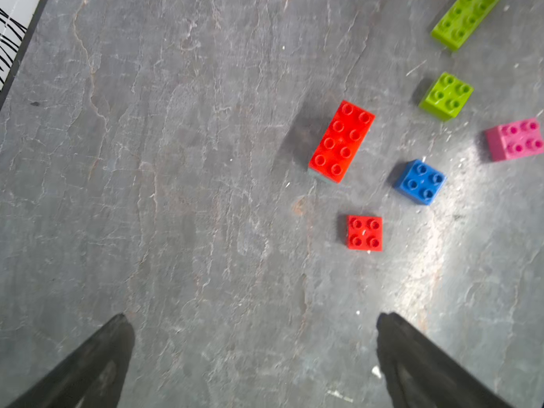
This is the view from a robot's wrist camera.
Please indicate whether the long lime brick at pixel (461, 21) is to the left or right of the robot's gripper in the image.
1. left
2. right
2.
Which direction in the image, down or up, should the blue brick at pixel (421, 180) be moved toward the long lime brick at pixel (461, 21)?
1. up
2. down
1.
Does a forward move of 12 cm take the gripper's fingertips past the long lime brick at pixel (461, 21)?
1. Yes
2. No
2.
